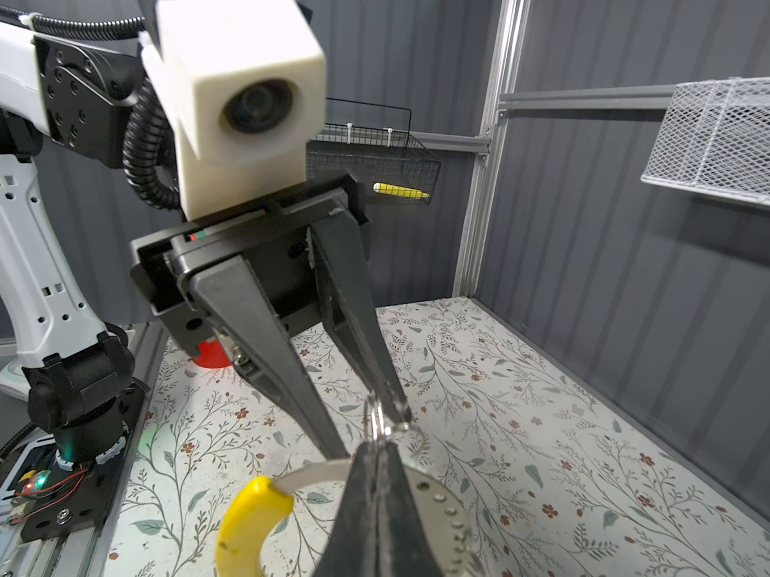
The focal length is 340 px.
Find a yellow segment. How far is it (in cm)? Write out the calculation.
Pixel: (261, 507)
Edges: (223, 518), (266, 538)
Span in the image = √((266 - 223)² + (538 - 518)²) = 47 px
Actual span ≈ 1.7 cm
Distance = focal length × actual span / span in the image = 340 × 1.7 / 47 = 12.3 cm
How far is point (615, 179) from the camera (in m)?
0.577
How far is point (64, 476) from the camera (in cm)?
38.7
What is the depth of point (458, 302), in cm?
87.9
